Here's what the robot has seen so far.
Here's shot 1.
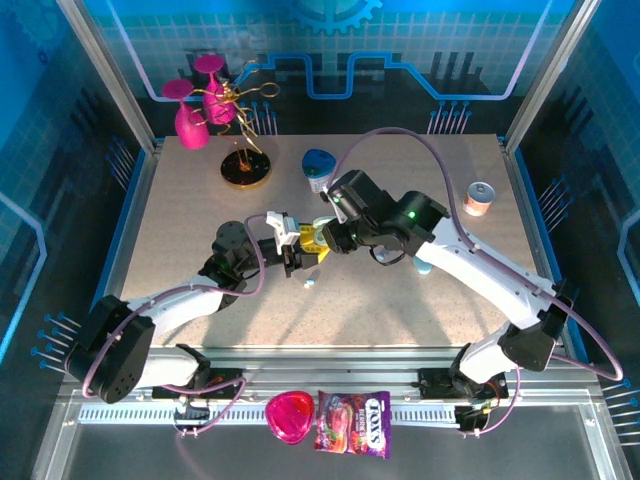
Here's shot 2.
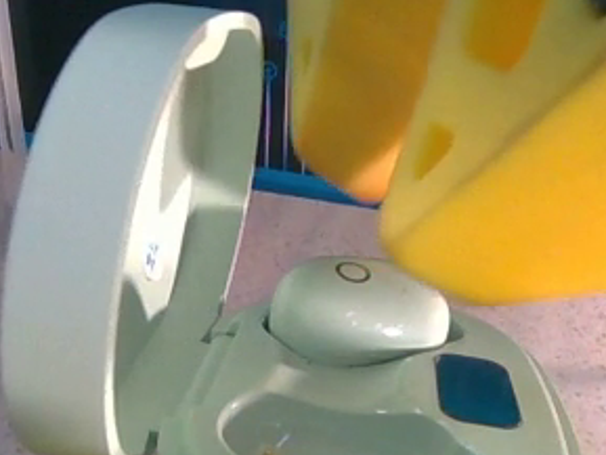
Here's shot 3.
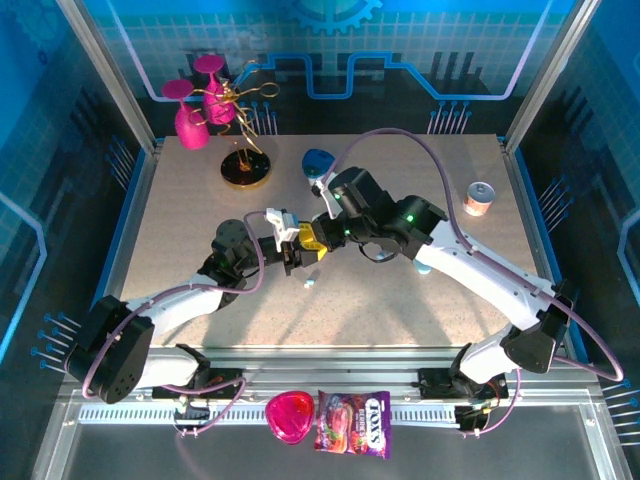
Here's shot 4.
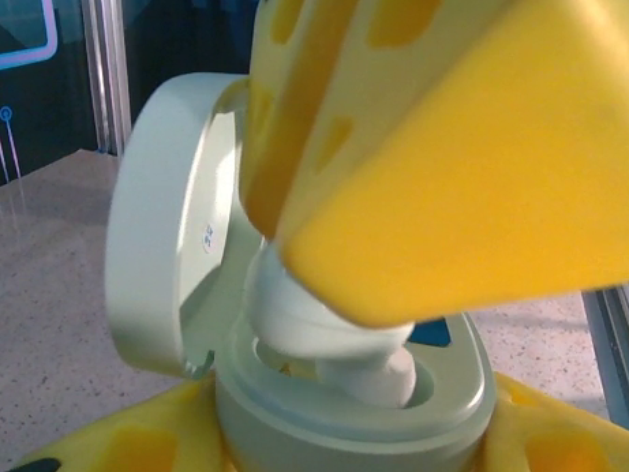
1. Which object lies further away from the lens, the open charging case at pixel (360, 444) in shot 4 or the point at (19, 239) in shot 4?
The point at (19, 239) in shot 4
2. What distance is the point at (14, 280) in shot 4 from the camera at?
51.7 cm
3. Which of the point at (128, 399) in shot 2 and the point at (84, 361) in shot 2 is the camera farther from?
The point at (128, 399) in shot 2
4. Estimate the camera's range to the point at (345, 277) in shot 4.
5.0 cm
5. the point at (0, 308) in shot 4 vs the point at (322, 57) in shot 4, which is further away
The point at (0, 308) in shot 4
